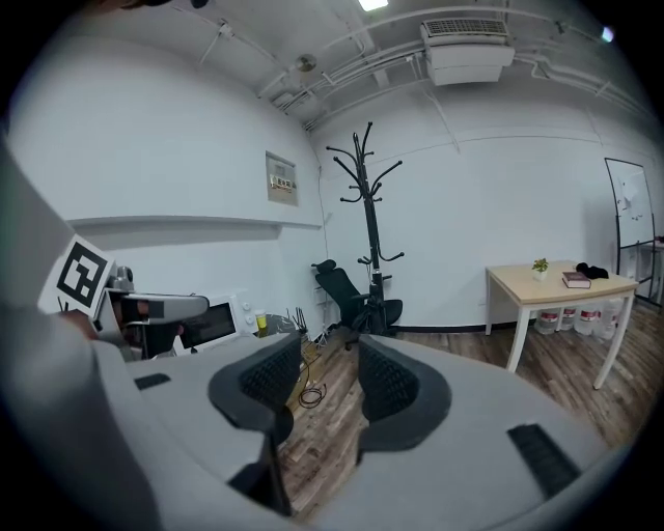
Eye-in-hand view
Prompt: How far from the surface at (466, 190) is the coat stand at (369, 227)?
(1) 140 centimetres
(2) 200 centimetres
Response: 1

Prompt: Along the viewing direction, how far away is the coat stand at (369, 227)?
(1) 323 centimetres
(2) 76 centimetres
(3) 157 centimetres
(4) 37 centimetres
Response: 2

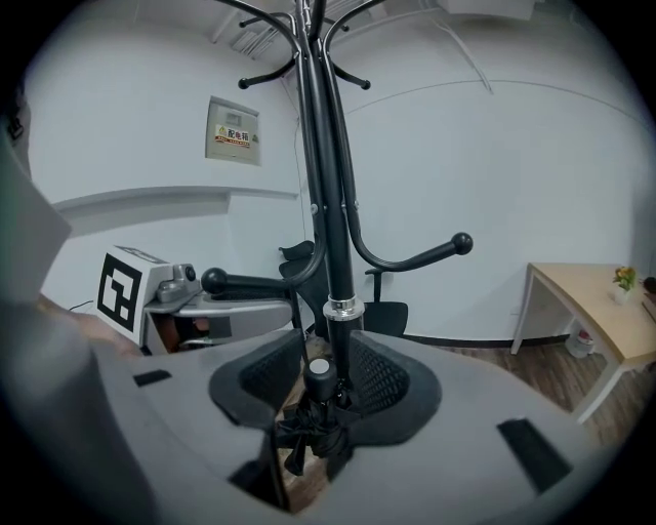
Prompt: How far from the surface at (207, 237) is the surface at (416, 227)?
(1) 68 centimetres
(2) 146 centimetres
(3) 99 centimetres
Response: 2

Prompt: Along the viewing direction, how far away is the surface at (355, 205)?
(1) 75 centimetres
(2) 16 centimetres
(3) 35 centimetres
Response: 2

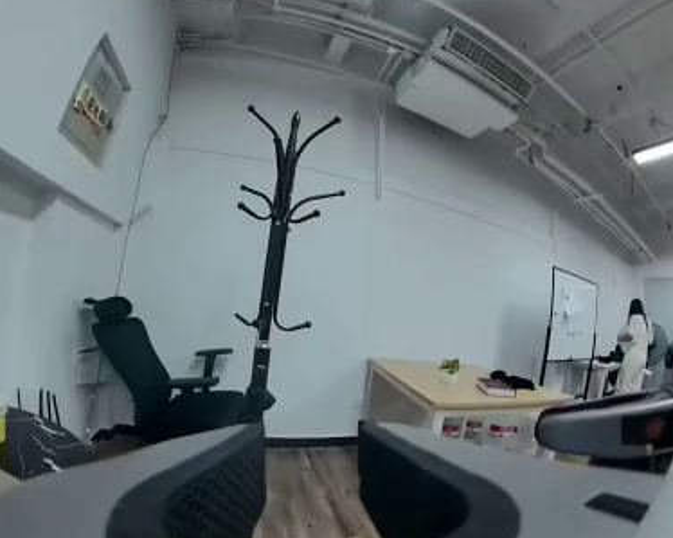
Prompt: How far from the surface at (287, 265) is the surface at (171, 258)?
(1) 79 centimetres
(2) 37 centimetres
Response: 1

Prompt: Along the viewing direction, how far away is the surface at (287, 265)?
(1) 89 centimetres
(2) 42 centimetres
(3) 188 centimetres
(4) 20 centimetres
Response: 3

